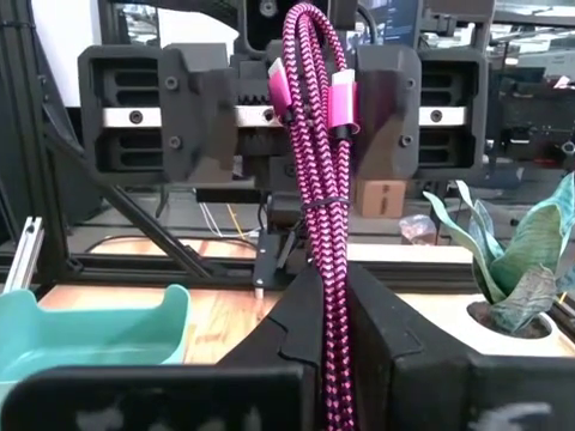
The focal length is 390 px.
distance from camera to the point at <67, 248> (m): 0.580
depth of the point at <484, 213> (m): 0.438
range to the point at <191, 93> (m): 0.156
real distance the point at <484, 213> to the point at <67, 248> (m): 0.571
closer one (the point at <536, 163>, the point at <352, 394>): point at <352, 394>
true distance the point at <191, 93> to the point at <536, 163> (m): 2.366
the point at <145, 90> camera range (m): 0.165
